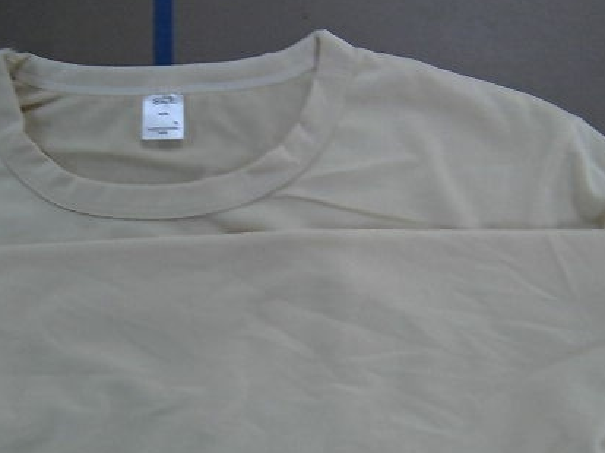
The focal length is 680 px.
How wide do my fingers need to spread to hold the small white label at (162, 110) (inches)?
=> 0.8
